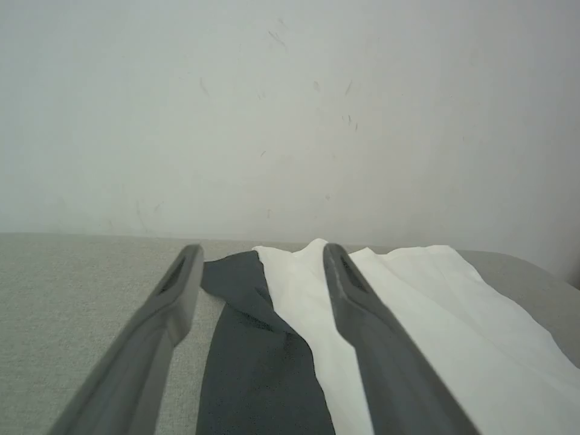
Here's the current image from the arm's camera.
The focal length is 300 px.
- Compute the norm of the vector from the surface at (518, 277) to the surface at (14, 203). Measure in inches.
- About 36.6 in.
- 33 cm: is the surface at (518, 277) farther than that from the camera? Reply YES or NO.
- YES.
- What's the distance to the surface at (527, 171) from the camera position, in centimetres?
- About 74.0 cm.
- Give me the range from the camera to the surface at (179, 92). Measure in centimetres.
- About 50.4 cm.
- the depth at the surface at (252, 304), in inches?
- About 11.7 in.
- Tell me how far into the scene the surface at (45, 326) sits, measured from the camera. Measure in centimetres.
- About 26.4 cm.
